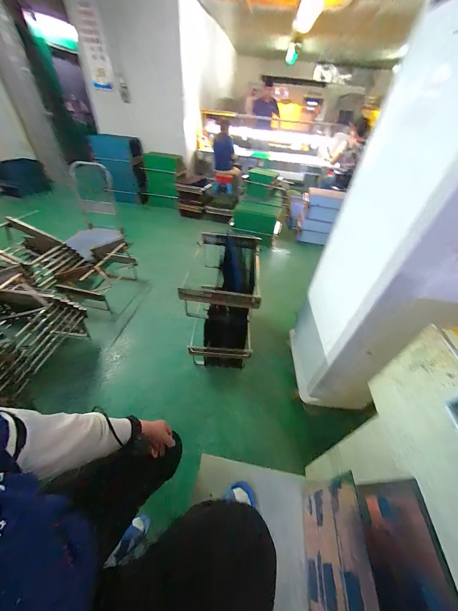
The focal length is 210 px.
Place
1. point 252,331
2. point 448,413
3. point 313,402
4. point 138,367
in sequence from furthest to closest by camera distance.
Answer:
point 252,331 > point 138,367 > point 313,402 > point 448,413

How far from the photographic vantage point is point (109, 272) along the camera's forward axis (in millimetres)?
2116

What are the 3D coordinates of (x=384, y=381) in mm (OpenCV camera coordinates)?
(410, 199, 566)

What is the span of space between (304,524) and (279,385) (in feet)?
3.48

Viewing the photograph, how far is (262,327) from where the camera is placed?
2.05 m

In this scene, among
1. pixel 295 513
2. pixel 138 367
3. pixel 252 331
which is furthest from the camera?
pixel 252 331

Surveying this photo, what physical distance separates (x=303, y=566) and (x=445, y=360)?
2.085ft

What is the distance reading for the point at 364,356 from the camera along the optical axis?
1.02 m

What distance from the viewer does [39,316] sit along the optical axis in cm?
126.4

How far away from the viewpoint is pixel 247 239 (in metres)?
1.61

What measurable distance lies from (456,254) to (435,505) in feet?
2.10

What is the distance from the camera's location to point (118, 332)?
6.153 ft

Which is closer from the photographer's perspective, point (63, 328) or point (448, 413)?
point (448, 413)

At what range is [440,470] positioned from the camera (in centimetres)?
40.7

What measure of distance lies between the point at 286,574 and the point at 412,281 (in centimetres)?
92.7

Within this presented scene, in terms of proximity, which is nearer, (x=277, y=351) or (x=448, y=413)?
(x=448, y=413)

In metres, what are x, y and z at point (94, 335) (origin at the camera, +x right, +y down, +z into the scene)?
(-1.152, 0.259, 1.830)

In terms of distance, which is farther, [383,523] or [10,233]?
[10,233]

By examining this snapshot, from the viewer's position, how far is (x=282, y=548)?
0.59 m

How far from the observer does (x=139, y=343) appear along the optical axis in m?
1.83

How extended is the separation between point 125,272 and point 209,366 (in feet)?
4.32

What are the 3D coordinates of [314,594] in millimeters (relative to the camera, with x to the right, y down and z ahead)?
(205, 697, 517)

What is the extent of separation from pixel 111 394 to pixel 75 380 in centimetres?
24.2
